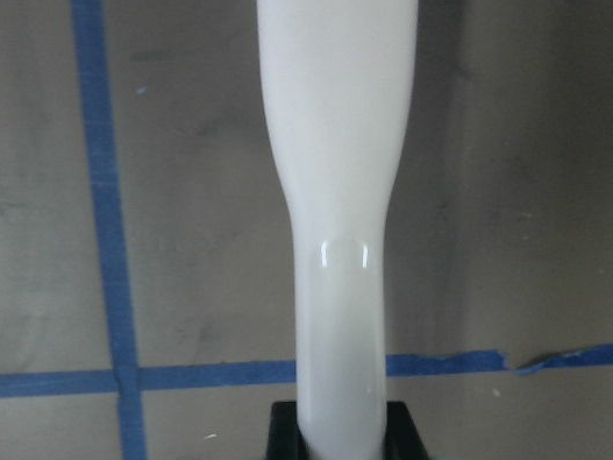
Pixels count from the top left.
1. Which one's nearer, the point at (349, 352) or the point at (164, 313)?
point at (349, 352)
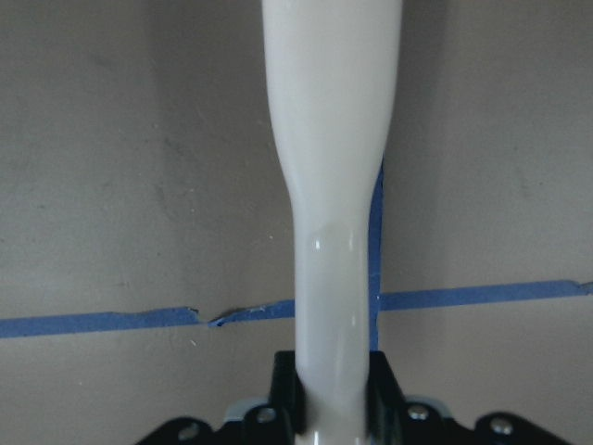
2. Which one's nearer, the point at (18, 305) or the point at (313, 384)?
point at (313, 384)
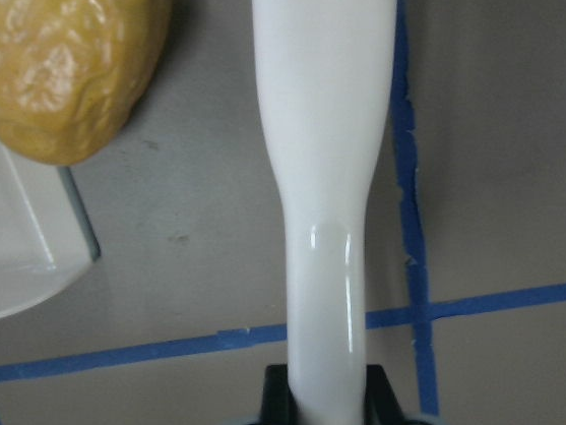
3. Which one's nearer, the point at (172, 306) or the point at (285, 367)?
point at (285, 367)
